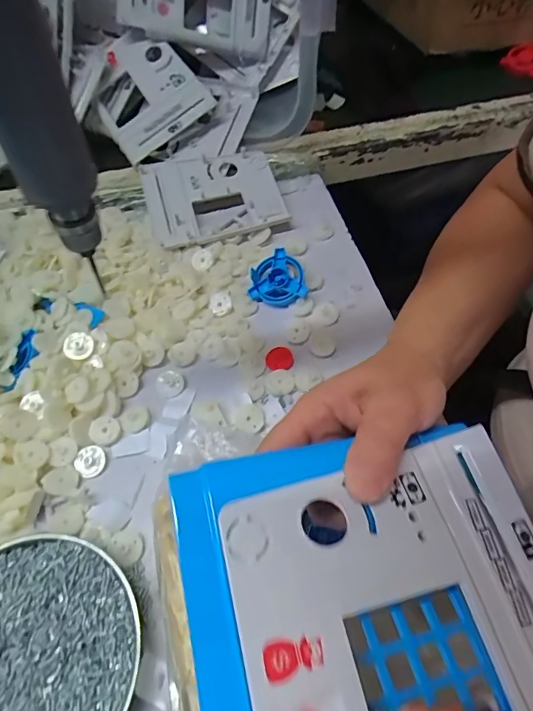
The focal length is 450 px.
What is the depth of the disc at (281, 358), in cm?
38.7
